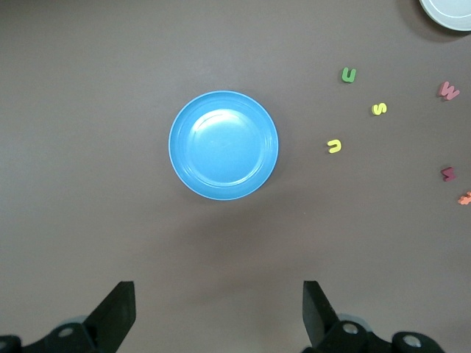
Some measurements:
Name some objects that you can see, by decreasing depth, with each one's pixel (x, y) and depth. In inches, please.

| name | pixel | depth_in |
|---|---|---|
| yellow letter | [337, 144] | 21.4 |
| yellow letter | [377, 109] | 20.9 |
| blue plate | [223, 145] | 20.9 |
| pink letter | [447, 91] | 20.8 |

